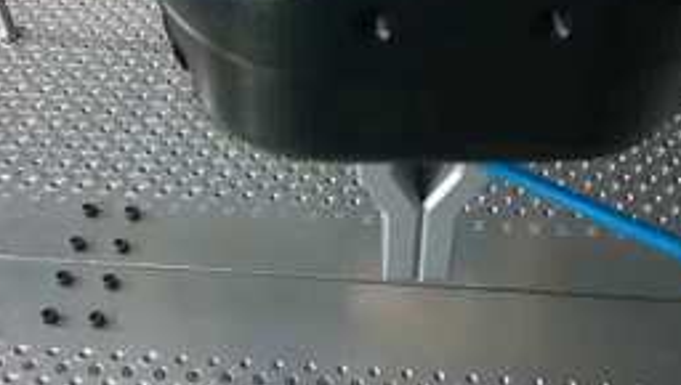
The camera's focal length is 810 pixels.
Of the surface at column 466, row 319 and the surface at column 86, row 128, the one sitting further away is the surface at column 86, row 128.
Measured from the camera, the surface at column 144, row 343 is 507 millimeters away.
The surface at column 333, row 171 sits 610 millimeters from the camera.
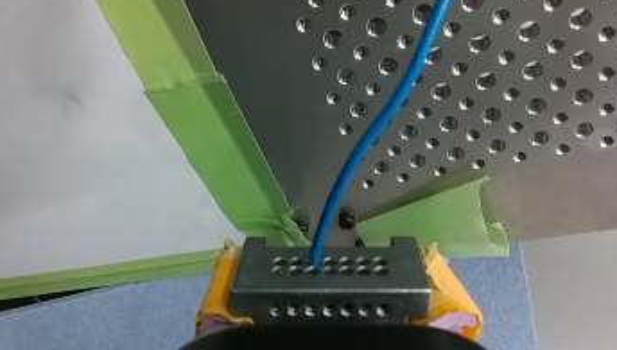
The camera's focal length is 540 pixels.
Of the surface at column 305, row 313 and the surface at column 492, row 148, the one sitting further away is the surface at column 492, row 148.
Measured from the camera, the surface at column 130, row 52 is 263 millimeters away.
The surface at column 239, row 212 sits 340 millimeters from the camera.
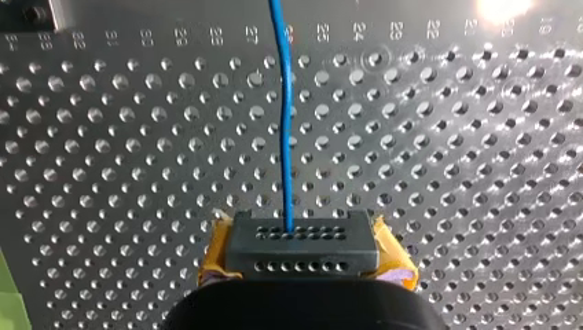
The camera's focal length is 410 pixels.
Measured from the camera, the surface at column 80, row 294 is 316 millimeters away.
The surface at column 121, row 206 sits 282 millimeters from the camera.
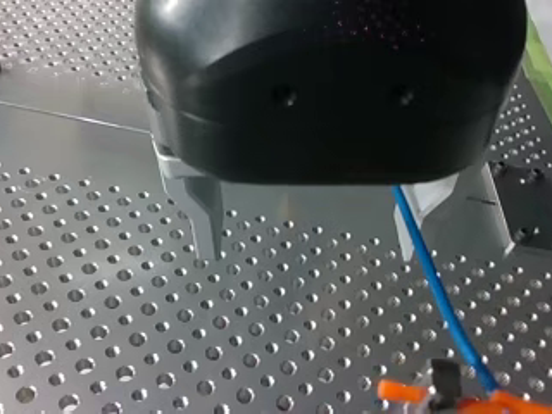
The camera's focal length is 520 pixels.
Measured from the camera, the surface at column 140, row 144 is 393 millimeters away.
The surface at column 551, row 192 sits 432 millimeters from the camera.
